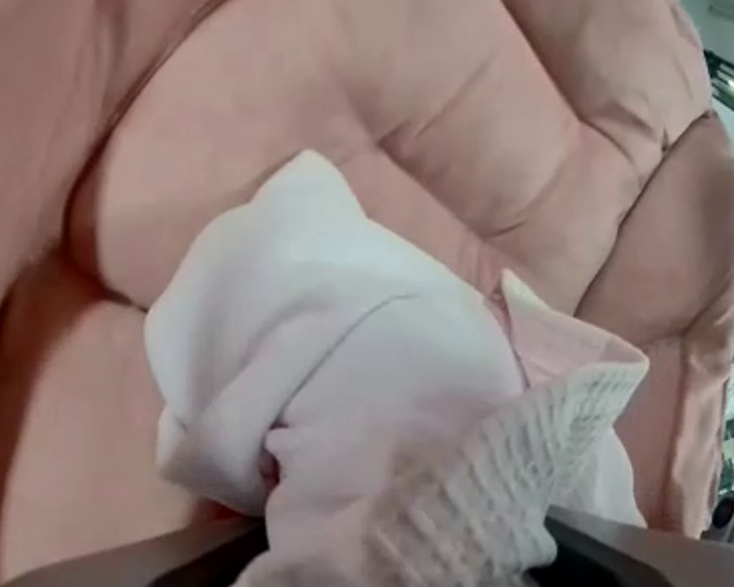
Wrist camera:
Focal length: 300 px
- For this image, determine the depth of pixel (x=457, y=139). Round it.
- It's roughly 18 cm from the lens.
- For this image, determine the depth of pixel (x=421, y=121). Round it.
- It's roughly 16 cm from the lens.
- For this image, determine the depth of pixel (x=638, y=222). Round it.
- It's roughly 22 cm from the lens.
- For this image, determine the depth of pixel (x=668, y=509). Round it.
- It's roughly 12 cm from the lens.
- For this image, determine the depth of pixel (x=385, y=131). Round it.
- It's roughly 16 cm from the lens.
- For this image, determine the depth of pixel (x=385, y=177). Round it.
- It's roughly 18 cm from the lens.
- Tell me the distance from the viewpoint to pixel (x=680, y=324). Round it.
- It's 19 cm away.
